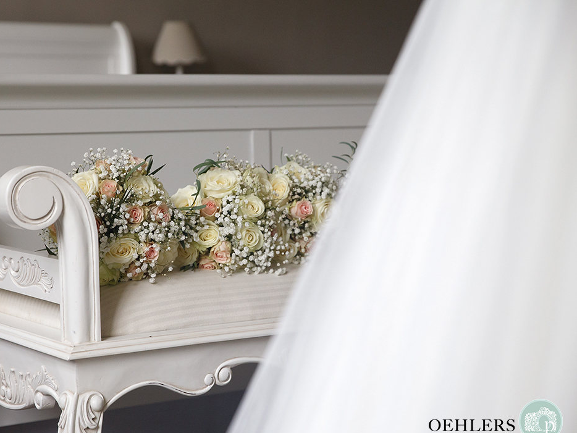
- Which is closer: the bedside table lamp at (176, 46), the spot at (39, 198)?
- The spot at (39, 198).
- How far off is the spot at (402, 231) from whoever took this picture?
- 1.23 meters.
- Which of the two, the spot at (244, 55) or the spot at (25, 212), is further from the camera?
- The spot at (244, 55).
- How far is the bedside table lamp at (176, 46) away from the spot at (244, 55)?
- 0.68 meters.
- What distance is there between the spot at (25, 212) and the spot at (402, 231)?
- 0.75 meters.
